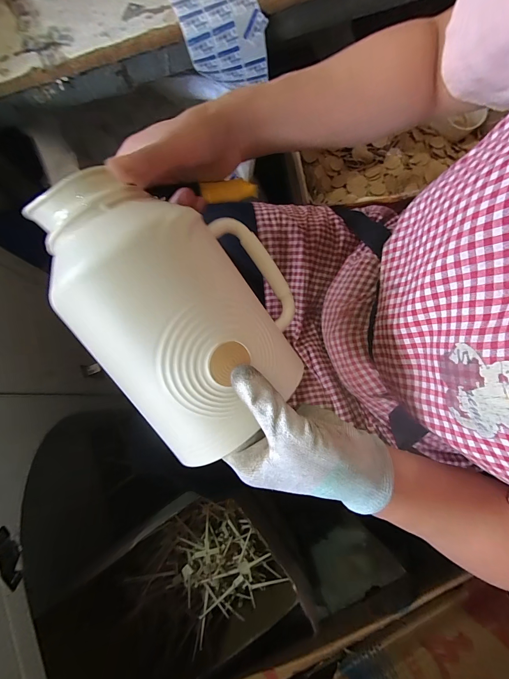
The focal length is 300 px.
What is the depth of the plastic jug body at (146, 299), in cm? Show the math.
Edges: (53, 185), (260, 430)
Actual size ≈ 26.4 cm
Size in the image = √((260 − 53)² + (430 − 185)²) = 321 px
Distance = focal length × actual size ÷ size in the image = 300 × 26.4 ÷ 321 = 24.7 cm
